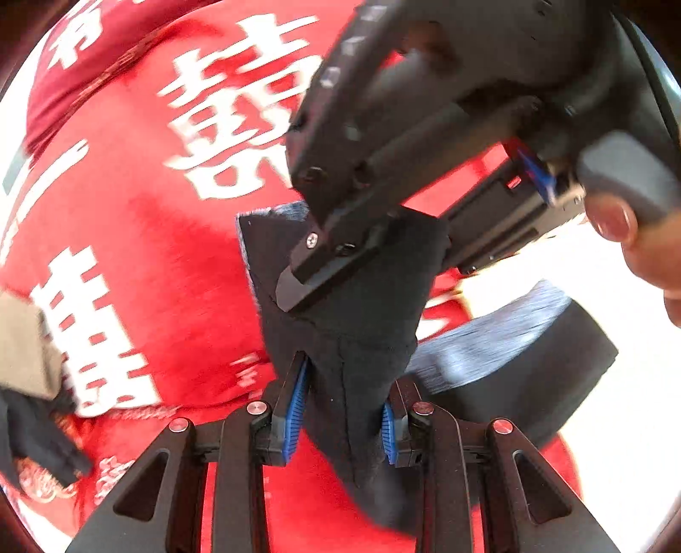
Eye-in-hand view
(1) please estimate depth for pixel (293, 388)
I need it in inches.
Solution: 3.4
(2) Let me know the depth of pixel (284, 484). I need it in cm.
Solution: 21.1
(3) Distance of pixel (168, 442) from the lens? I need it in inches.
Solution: 2.0
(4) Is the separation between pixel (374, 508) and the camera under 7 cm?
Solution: No
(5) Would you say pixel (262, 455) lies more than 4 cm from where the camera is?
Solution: Yes
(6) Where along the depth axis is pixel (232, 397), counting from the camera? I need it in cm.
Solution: 28.6
